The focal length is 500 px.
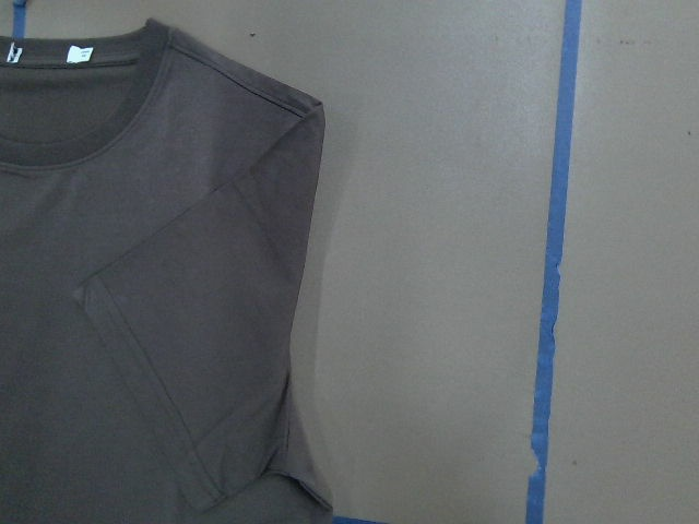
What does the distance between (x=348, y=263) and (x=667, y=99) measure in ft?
0.750

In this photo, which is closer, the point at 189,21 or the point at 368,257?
the point at 368,257

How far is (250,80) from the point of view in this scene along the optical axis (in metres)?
0.356

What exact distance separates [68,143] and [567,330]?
0.370 meters

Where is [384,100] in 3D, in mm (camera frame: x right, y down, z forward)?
(23, -109, 344)

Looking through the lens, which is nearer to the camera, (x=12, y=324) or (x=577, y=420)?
(x=577, y=420)

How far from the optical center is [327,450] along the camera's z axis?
0.327m

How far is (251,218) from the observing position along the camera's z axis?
0.347 m

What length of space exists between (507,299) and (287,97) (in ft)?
0.661

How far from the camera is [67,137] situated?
371 mm

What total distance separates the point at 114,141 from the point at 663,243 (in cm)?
37.6

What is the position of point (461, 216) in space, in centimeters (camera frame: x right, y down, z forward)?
(7.2, -2.9, 33.0)

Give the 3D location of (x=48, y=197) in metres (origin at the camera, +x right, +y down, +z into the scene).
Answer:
(-0.220, -0.046, 0.368)

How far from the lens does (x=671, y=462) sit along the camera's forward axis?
0.301 meters

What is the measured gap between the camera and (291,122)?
349mm

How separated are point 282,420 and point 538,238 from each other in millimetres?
203

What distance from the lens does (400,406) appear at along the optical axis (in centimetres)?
32.4

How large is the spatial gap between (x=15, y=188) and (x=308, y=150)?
0.221m

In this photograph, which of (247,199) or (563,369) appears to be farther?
(247,199)

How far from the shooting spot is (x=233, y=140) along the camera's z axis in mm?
353

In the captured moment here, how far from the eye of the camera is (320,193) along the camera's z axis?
343 mm
